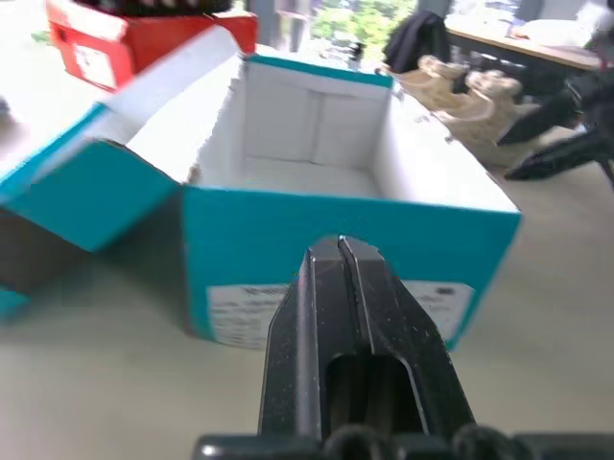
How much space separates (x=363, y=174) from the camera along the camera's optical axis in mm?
353

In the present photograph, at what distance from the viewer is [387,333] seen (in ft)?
0.201

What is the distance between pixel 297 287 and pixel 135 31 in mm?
392

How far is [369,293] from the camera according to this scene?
68 mm

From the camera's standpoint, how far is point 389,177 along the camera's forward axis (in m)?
0.308

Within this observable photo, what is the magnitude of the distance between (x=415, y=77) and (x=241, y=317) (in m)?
0.354

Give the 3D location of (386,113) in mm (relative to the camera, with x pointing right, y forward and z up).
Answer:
(71, 334, 105)

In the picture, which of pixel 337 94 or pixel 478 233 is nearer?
pixel 478 233

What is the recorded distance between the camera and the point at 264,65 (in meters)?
0.302

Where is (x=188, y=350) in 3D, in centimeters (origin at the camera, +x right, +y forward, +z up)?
(-5.7, 18.3, -5.8)

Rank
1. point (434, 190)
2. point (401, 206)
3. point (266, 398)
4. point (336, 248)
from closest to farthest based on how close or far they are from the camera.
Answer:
1. point (266, 398)
2. point (336, 248)
3. point (401, 206)
4. point (434, 190)

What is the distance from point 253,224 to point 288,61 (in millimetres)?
203

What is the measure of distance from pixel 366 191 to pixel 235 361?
196mm

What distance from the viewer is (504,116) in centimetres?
38.6

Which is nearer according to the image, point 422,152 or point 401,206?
point 401,206

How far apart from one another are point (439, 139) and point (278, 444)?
0.726 feet

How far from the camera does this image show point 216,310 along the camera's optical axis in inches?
6.86

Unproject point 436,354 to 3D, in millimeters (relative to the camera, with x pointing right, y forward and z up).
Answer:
(21, 61, -20)

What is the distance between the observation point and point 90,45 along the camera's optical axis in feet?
1.314

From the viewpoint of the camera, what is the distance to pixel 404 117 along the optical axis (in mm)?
294

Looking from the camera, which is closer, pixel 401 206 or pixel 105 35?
pixel 401 206

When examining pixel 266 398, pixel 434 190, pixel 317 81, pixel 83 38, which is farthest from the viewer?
pixel 83 38
